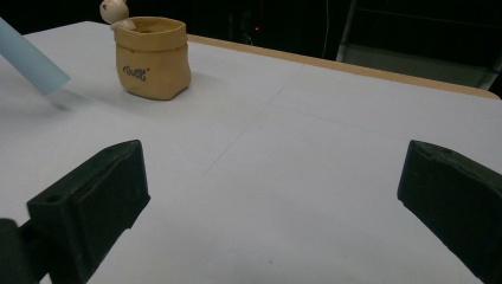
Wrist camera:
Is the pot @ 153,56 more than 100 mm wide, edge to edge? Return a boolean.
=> False
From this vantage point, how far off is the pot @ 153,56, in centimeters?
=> About 26.8 cm.
